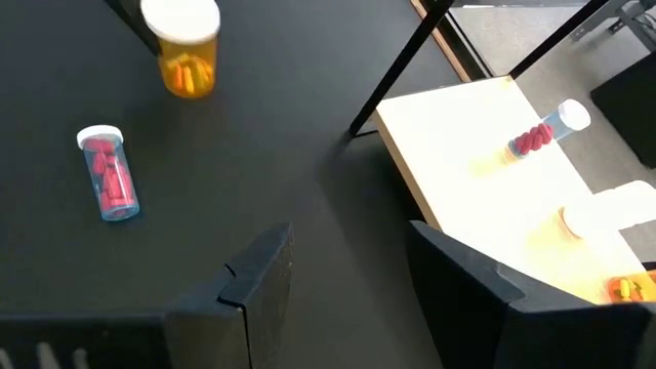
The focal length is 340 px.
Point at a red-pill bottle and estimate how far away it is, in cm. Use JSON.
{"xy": [98, 137], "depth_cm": 22.3}
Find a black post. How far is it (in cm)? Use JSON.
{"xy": [428, 18], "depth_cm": 21.0}
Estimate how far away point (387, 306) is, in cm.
26.5
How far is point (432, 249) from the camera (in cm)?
8.6
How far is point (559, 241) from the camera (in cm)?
29.4
